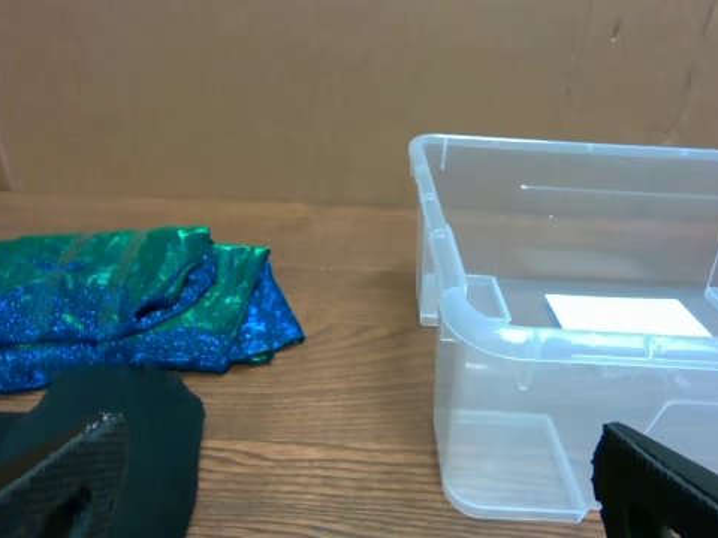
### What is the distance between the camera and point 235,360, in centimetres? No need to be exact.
About 35 cm

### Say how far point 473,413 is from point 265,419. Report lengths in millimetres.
About 151 mm

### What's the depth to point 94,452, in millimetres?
About 85 mm

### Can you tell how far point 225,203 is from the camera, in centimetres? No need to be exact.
About 61 cm

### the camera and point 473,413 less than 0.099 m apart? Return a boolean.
False

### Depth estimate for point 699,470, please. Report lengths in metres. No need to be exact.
About 0.07 m

